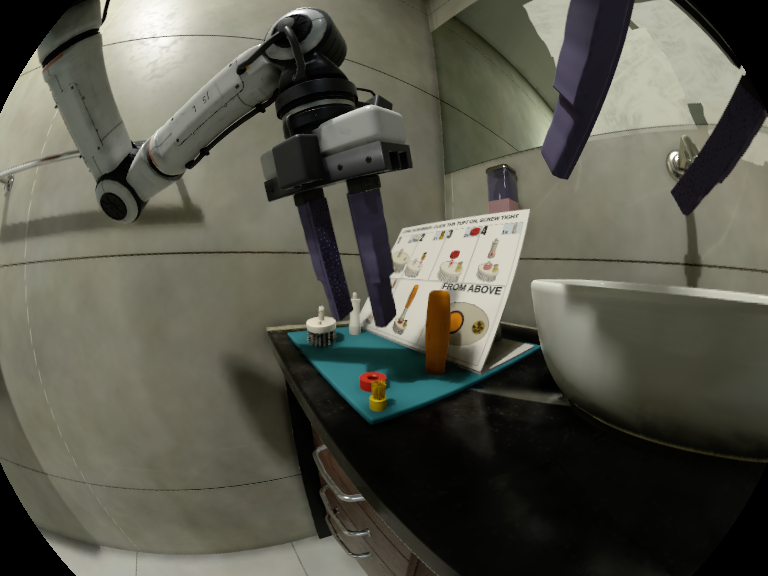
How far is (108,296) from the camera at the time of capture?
298 mm

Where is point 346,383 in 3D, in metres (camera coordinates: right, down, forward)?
(-0.041, 0.104, 0.261)

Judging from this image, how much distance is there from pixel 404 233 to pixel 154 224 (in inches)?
21.87

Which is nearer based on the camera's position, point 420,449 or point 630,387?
point 630,387

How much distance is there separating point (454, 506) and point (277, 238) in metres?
0.535

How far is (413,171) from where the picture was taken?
0.688 metres

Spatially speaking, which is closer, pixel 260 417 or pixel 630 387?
pixel 630 387

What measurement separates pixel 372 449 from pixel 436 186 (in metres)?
0.745

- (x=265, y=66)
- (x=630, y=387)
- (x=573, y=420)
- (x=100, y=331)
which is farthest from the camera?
(x=100, y=331)

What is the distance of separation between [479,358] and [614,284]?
0.305 metres

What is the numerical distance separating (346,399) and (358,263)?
16.53 inches

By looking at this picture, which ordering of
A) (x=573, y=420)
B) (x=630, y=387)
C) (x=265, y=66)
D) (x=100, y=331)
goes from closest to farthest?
(x=630, y=387), (x=265, y=66), (x=573, y=420), (x=100, y=331)

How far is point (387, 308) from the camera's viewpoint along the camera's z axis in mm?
224

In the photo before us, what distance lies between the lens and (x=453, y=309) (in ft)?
1.176

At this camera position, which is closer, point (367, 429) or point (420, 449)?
point (420, 449)

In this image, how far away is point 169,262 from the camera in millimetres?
379

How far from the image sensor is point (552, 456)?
0.423 feet

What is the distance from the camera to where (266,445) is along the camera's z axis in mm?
503

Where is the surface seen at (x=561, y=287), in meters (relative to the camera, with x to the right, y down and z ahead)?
(0.130, 0.000, 0.154)

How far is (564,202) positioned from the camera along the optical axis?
0.447 m

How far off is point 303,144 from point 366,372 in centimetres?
24.9

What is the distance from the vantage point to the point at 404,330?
1.362ft

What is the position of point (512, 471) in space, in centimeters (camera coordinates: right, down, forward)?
(8.7, 12.4, 12.5)
